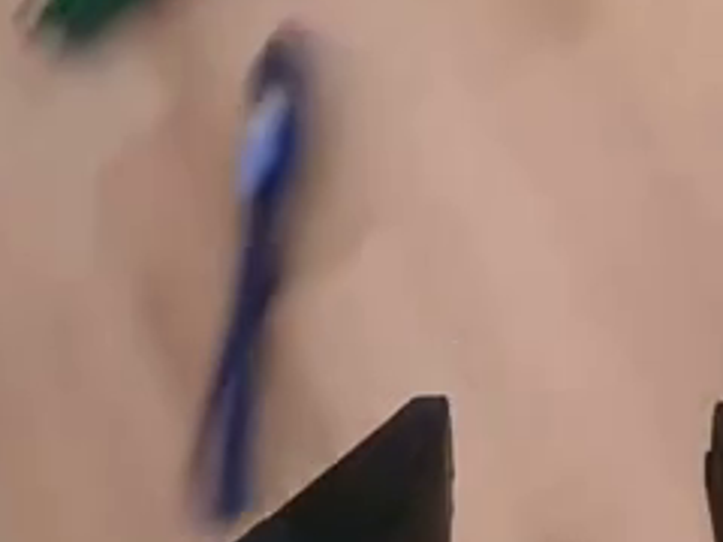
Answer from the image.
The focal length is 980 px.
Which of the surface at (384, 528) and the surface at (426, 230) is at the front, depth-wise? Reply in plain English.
Looks like the surface at (384, 528).
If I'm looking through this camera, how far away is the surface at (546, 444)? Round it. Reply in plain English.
Its depth is about 11 in.
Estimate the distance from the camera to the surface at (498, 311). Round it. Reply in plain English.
Maybe 11 in.
